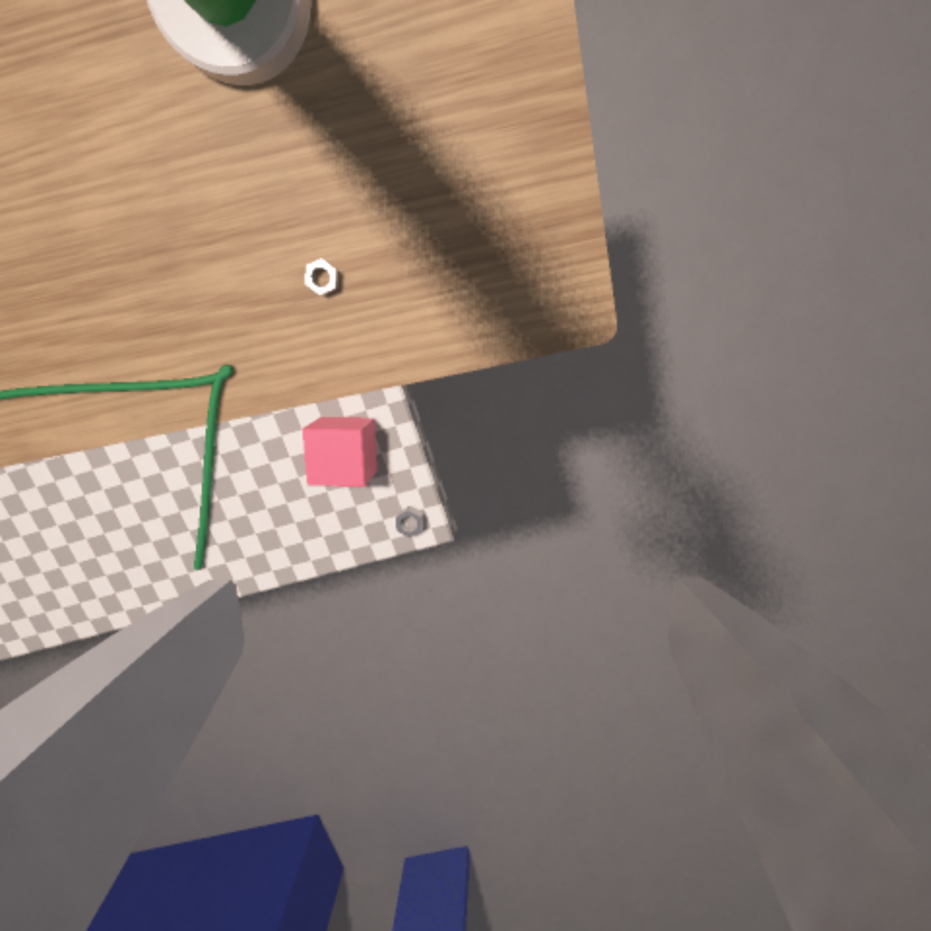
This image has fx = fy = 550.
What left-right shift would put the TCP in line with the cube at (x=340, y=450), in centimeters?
My estimate is 8.8 cm to the left.
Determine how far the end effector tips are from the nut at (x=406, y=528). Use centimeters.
30.7 cm away.
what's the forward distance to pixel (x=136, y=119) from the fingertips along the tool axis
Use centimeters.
29.5 cm in the pointing direction.
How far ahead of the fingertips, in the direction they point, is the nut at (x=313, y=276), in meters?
0.285 m.
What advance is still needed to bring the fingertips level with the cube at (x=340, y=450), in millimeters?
Something like 250 mm.
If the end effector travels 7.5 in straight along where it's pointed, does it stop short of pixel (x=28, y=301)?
yes
